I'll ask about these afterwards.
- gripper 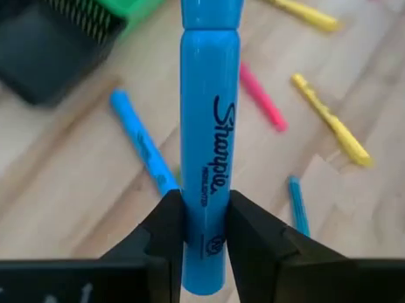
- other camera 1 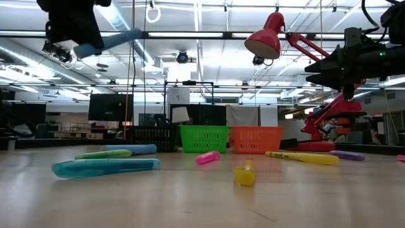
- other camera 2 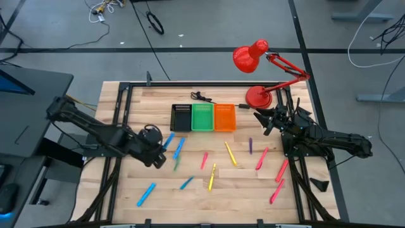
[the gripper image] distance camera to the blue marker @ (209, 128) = 8.1 centimeters
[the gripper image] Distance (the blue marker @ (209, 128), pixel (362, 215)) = 31.7 centimeters
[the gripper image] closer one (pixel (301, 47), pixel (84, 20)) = Pixel (84, 20)
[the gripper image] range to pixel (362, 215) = 33.1 centimeters
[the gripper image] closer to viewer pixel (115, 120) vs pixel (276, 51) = Pixel (115, 120)
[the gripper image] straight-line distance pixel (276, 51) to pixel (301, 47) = 3.9 centimeters
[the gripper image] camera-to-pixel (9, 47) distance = 25.5 centimeters
